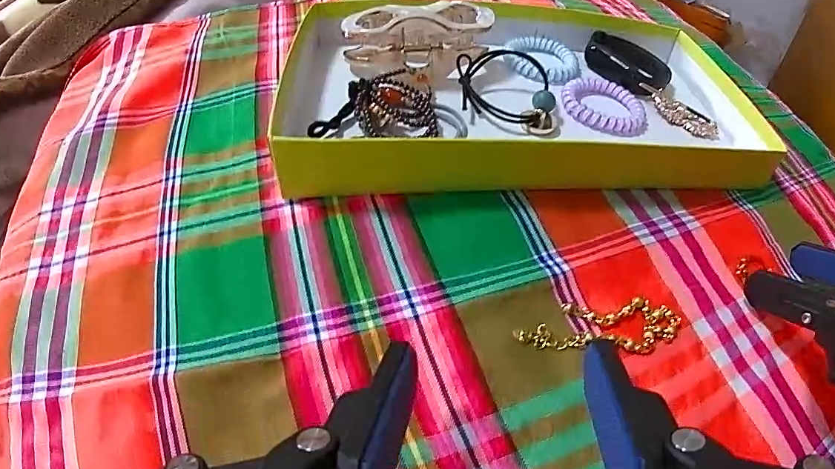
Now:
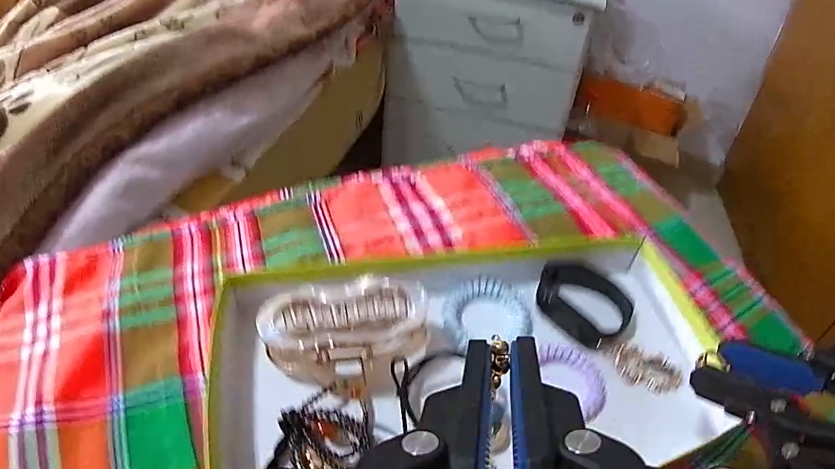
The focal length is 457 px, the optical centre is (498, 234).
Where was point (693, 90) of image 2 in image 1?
[738, 17]
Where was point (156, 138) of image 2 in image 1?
out of view
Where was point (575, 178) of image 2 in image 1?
[621, 6]
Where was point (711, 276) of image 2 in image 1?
[743, 85]
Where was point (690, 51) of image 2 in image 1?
out of view
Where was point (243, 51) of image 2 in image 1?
out of view
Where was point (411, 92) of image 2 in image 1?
out of view
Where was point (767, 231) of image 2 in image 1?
hidden
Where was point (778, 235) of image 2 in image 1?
hidden
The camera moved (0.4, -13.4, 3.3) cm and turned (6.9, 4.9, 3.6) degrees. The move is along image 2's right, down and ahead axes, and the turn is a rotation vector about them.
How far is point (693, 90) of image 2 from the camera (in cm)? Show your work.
Same point in image 1: (738, 17)
Lens distortion: too large to triangulate
Depth ~ 127.2 cm
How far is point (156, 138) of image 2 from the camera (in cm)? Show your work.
Same point in image 1: out of view, so can't triangulate
Depth ~ 38.5 cm
